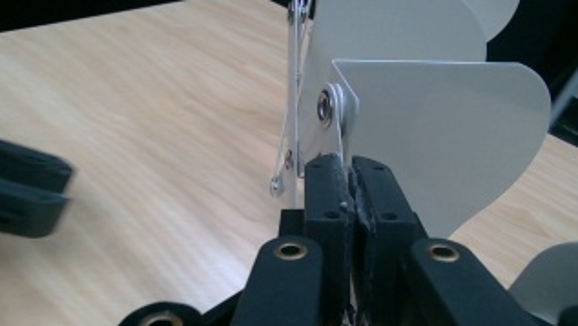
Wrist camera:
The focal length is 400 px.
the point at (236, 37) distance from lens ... 484 mm.
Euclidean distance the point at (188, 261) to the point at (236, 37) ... 324 mm.
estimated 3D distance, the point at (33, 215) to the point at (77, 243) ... 53 mm.
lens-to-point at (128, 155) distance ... 298 mm.
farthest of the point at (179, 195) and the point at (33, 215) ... The point at (179, 195).
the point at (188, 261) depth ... 235 mm.
